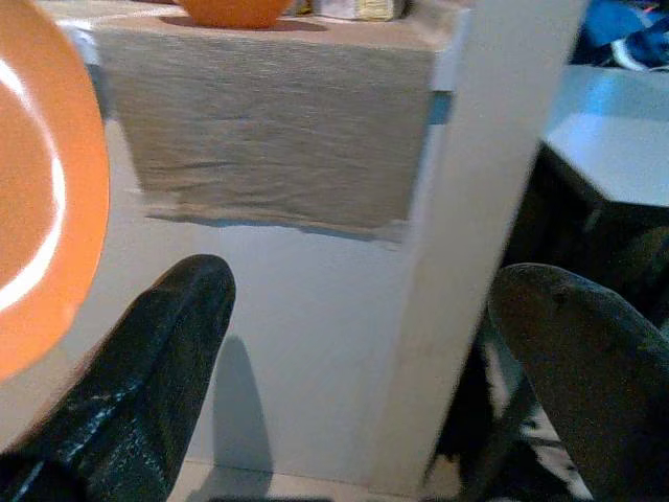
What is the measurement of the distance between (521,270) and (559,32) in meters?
0.35

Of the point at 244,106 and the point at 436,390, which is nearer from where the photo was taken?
the point at 244,106

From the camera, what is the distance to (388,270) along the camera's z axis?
504 mm

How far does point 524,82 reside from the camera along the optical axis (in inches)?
14.66

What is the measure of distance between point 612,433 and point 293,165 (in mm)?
396

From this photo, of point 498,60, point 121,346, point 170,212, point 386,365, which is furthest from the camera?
point 386,365

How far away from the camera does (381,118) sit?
1.312ft

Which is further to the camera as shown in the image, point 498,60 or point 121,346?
point 498,60

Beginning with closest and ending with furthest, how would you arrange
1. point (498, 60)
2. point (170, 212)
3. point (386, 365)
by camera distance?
point (498, 60)
point (170, 212)
point (386, 365)

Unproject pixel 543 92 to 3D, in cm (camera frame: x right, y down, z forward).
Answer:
(18.7, -13.7, 37.7)

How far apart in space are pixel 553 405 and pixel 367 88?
1.147 ft

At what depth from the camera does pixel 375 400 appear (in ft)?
2.12

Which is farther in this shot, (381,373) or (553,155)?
(381,373)

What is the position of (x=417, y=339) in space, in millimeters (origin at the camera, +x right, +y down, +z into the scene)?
(111, 124, 560)

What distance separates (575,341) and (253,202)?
42.0 cm

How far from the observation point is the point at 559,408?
82 millimetres

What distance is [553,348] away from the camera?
0.08 m

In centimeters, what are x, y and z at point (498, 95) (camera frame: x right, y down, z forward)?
(14.8, -13.5, 38.0)

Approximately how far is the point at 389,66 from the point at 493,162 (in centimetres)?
13.9

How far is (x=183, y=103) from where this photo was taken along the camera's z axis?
41.5cm

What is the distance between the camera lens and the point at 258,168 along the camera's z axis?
0.45m

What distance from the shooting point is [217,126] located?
423mm

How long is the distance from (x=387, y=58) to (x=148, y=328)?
0.36m
